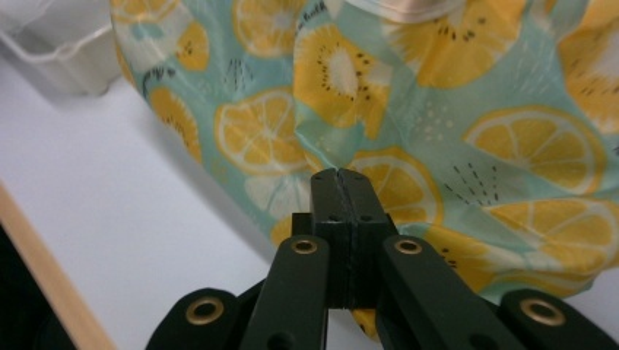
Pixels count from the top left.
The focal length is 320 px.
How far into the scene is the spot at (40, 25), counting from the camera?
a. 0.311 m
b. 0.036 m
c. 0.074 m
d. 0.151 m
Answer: a.
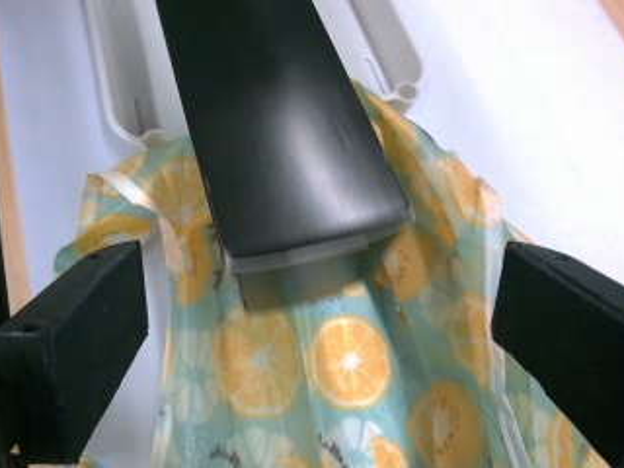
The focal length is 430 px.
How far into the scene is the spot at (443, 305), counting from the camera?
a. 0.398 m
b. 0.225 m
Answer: b.
